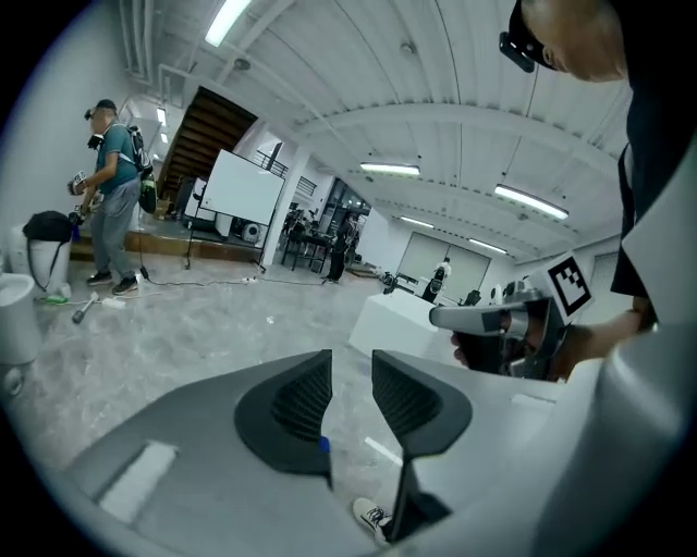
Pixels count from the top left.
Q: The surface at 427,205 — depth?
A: 441 cm.
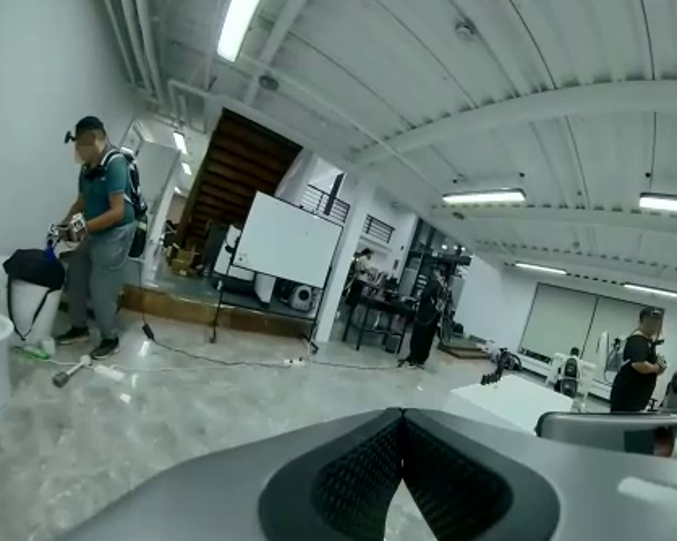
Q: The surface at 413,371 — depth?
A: 332 cm.
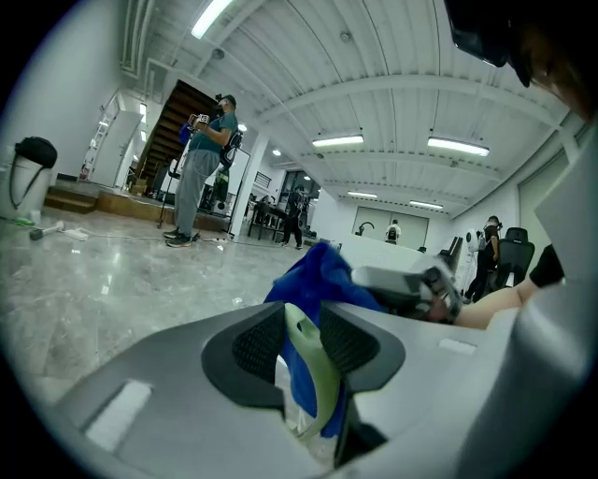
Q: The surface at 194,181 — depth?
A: 109 cm.
